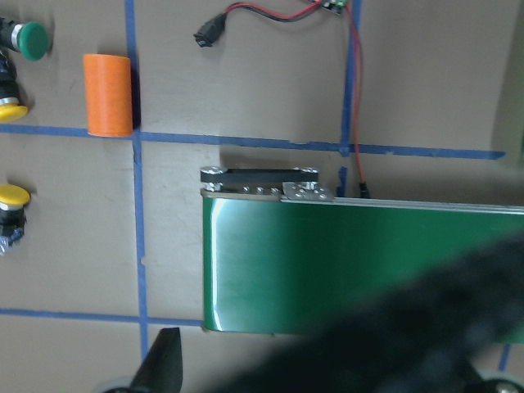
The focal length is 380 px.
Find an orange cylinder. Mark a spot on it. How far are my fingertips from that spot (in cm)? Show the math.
Where the fingertips would meet: at (293, 334), depth ~ 16.0 cm
Orange cylinder: at (106, 71), depth ~ 38.6 cm
Ahead = object depth - fingertip depth = 38.6 - 16.0 = 22.6 cm
Right of the fingertips ~ -17.2 cm
Down from the fingertips ~ -18.6 cm
Distance = sqrt(ahead**2 + right**2 + down**2) = sqrt(22.6**2 + (-17.2)**2 + (-18.6)**2) = 33.9 cm
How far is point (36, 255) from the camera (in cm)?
48.2
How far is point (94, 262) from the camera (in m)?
0.48
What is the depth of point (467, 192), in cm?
44.8
